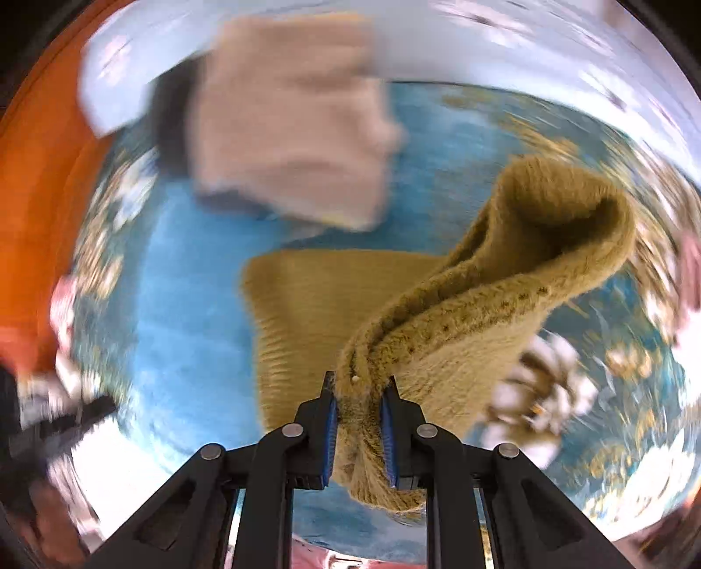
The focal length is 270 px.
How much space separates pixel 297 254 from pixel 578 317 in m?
0.342

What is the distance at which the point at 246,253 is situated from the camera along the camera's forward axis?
0.339m

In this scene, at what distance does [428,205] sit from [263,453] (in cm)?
29.7

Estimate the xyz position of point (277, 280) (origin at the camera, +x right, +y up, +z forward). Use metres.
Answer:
(-0.080, 0.028, 0.281)

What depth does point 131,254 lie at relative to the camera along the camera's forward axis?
1.352 ft

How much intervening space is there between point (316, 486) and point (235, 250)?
34.1 cm

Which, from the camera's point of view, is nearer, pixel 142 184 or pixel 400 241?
pixel 400 241

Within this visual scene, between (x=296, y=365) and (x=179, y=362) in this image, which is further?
(x=179, y=362)

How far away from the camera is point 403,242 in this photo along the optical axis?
294mm

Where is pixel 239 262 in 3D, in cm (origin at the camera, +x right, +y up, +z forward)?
(-15.3, 6.0, 34.1)

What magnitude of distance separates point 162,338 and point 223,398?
0.514 ft

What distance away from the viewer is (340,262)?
0.901 ft

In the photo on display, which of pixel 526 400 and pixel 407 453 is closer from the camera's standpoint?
pixel 407 453

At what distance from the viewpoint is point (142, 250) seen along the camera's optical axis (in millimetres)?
401

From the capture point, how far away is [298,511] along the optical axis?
0.287 meters

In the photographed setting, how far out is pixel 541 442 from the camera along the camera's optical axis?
22.5cm

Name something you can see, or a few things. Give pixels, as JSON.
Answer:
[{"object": "orange-brown floor", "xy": [35, 210]}]

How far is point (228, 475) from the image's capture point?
0.210 ft
